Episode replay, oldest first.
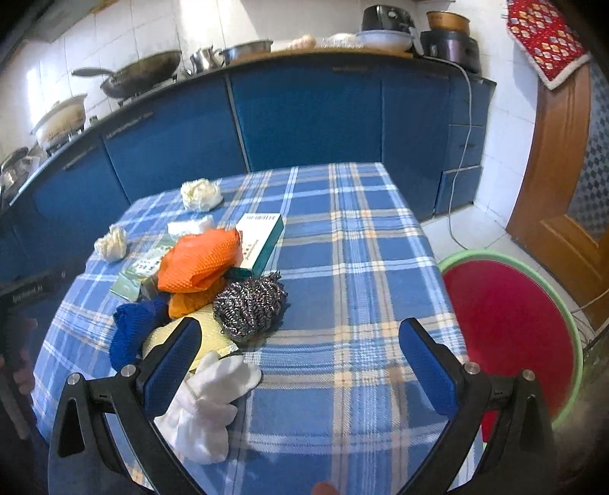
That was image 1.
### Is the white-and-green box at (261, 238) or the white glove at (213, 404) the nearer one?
white glove

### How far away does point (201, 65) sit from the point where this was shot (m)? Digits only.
0.648

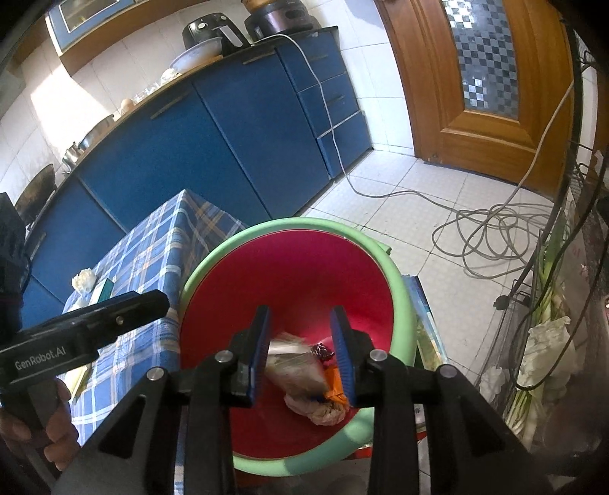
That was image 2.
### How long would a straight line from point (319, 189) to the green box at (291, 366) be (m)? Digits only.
0.970

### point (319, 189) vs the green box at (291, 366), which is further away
point (319, 189)

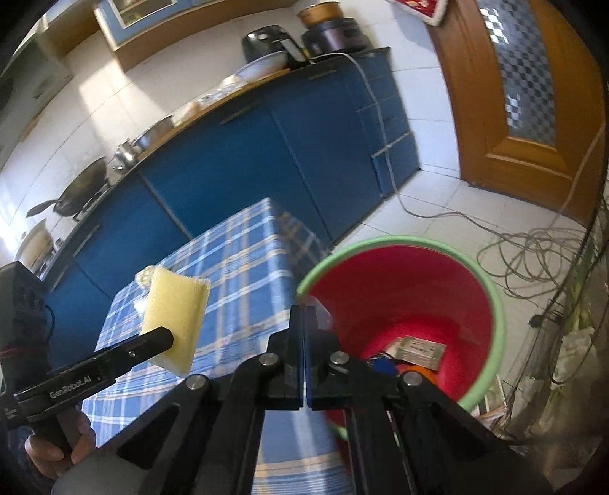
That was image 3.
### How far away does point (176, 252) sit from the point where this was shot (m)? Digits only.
0.508

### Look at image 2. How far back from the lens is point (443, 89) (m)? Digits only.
0.649

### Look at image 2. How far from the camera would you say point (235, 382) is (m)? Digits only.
0.067

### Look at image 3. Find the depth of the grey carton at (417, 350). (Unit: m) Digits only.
0.337

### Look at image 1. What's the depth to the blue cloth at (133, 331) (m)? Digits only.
0.144

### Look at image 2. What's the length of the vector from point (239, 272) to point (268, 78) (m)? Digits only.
0.814

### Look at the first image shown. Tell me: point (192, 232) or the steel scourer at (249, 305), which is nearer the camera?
steel scourer at (249, 305)

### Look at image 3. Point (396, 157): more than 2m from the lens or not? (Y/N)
N.

